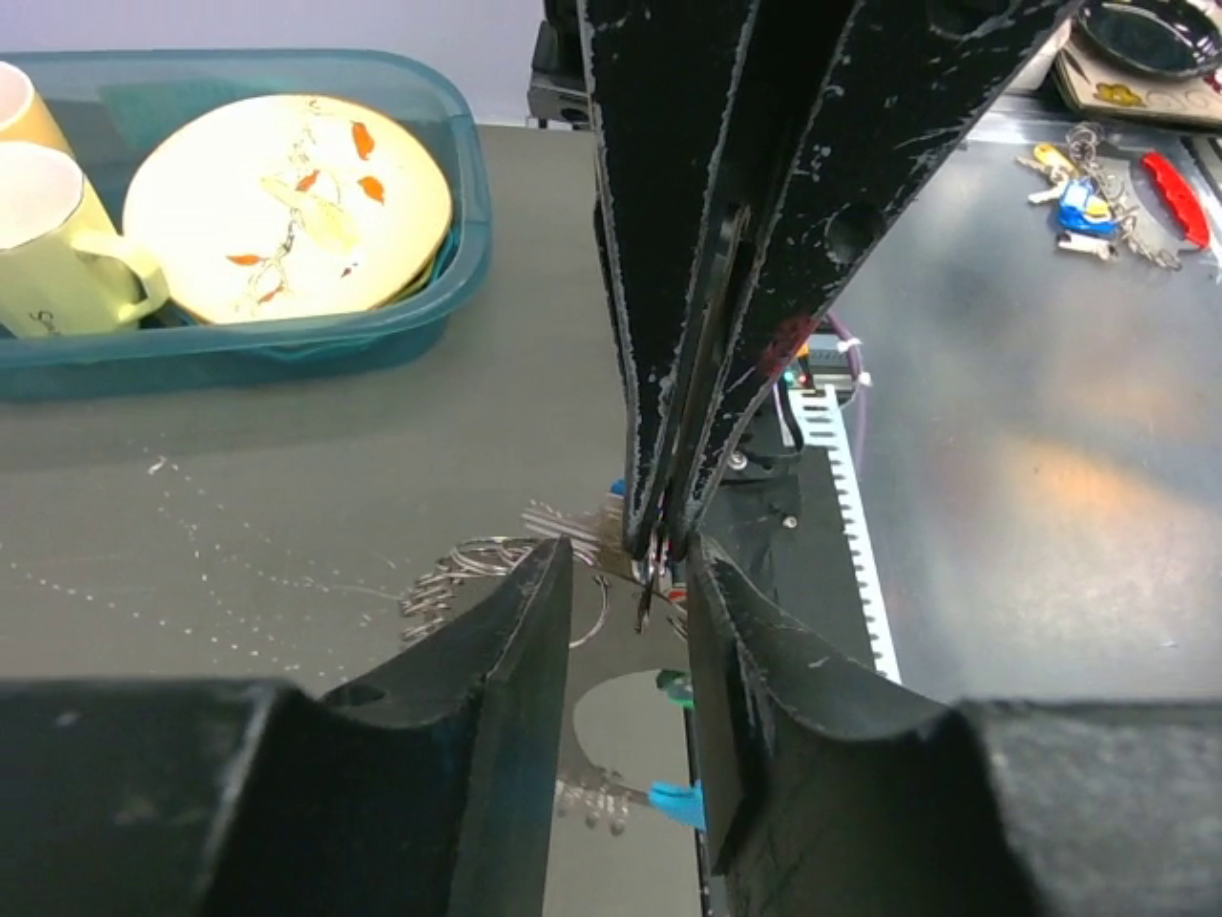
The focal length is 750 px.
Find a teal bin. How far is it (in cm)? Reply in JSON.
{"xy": [117, 104], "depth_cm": 50.9}
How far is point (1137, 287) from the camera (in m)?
0.620
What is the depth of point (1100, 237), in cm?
64.0
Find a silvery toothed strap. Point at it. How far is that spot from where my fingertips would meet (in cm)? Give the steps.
Where the fingertips would meet: pixel (625, 556), depth ≈ 14.9 cm
Silvery toothed strap: pixel (816, 409), depth ≈ 52.2 cm
Ahead = object depth - fingertip depth = 52.2 - 14.9 = 37.3 cm
Right of the fingertips ≈ 13.6 cm
Down from the fingertips ≈ -5.4 cm
Distance = √(ahead² + right² + down²) = √(37.3² + 13.6² + (-5.4)²) = 40.1 cm
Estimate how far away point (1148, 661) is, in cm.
45.9
